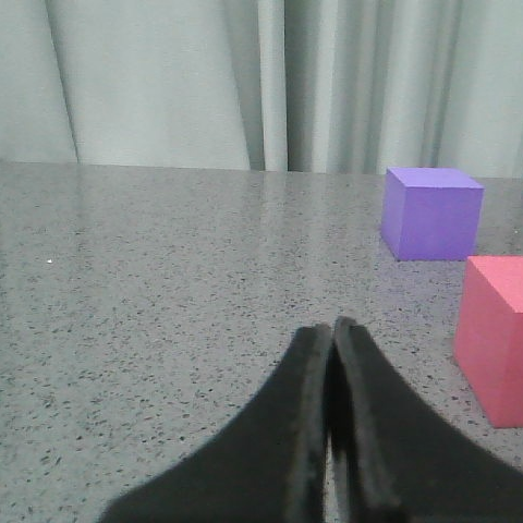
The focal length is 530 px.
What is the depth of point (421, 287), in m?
0.371
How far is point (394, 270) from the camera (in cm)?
39.4
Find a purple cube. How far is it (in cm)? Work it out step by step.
Position in the image: (432, 206)
Opposite edges: (382, 214), (478, 214)
Size in the image = 478 − 382 = 96 px
Real size ≈ 7.9 cm
Distance = focal length × real size ÷ size in the image = 530 × 7.9 ÷ 96 = 43.6 cm
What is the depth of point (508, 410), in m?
0.239
